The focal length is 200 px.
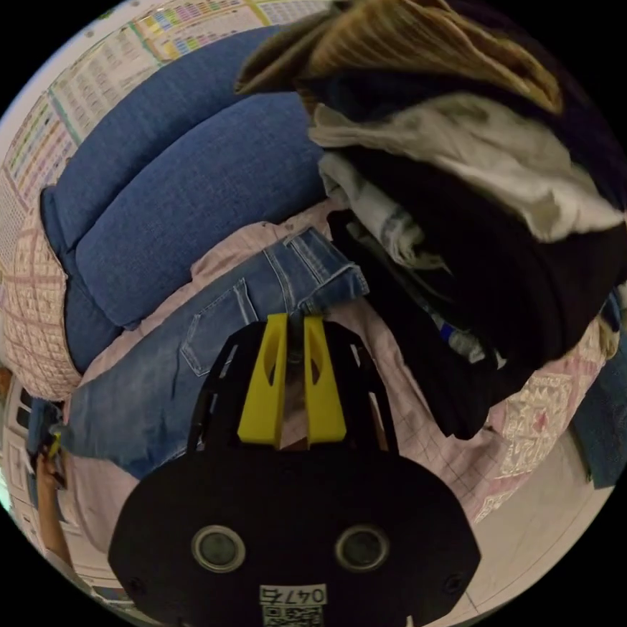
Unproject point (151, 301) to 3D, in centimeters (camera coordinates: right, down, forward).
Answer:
(-50.5, -4.0, 50.9)

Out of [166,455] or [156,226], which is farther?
[156,226]

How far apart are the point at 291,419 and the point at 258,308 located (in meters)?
0.22

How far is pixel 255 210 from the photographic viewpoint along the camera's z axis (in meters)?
0.48

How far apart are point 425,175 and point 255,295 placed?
1.206ft

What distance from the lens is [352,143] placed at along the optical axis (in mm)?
145

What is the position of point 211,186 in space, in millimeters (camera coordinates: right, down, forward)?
(-252, -318, 408)

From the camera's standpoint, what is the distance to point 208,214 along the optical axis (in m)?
0.44

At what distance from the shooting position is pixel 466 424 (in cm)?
15.3

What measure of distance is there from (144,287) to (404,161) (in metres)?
0.67

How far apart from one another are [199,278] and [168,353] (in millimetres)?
218

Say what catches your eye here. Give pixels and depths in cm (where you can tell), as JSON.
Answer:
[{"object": "back pocket", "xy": [216, 323], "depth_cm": 41.1}, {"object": "jeans", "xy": [316, 265]}]

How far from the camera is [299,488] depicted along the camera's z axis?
4.0cm

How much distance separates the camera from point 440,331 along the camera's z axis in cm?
23.8

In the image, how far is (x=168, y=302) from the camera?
1.723 feet

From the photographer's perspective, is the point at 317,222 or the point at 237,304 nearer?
the point at 237,304

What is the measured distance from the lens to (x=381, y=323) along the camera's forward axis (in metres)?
0.27

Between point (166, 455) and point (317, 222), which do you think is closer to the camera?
point (166, 455)
